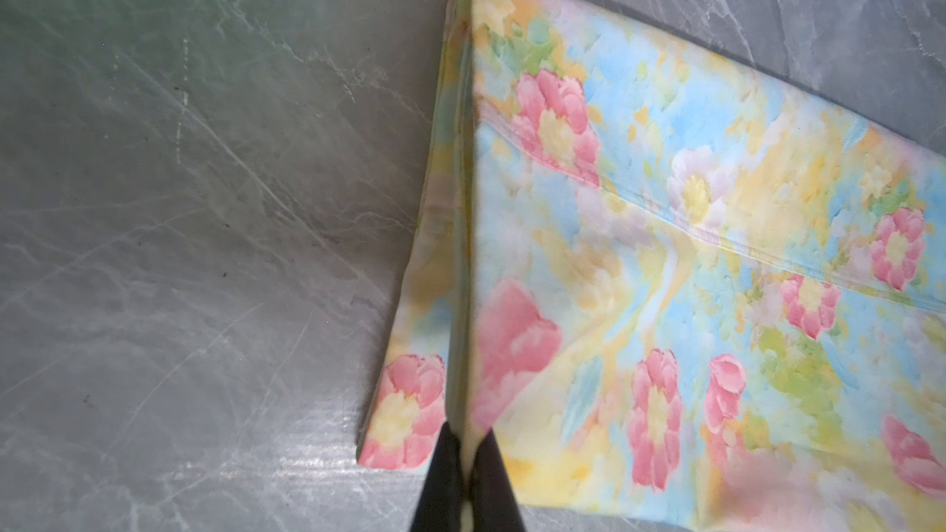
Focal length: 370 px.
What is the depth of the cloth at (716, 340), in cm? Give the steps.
Physical span ≈ 22.5 cm
Opposite edges: (679, 524), (769, 77)
Apparent span = sqrt((769 - 679)^2 + (524 - 77)^2) = 456 px
Depth = focal length * physical span / apparent span = 370 * 22.5 / 456 = 18.3 cm
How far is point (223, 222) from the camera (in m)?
0.14
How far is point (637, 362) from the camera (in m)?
0.16
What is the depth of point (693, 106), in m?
0.18
